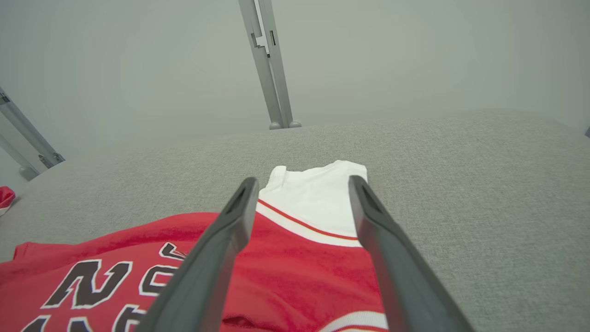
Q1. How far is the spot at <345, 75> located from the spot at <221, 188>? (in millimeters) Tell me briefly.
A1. They're about 488 mm apart.

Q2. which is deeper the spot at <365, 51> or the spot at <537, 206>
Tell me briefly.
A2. The spot at <365, 51>, I'd say.

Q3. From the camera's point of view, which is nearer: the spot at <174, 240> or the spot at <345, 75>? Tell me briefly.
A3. The spot at <174, 240> is nearer.

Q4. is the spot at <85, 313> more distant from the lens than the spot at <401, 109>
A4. no

